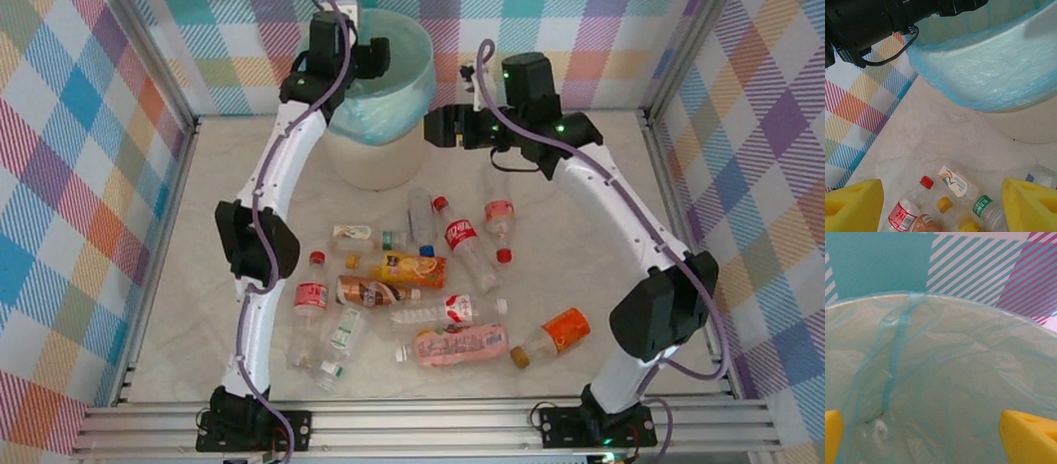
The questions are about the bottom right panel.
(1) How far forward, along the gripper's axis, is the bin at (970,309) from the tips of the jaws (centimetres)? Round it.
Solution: 9 cm or so.
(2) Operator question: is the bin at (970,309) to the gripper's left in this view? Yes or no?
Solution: no
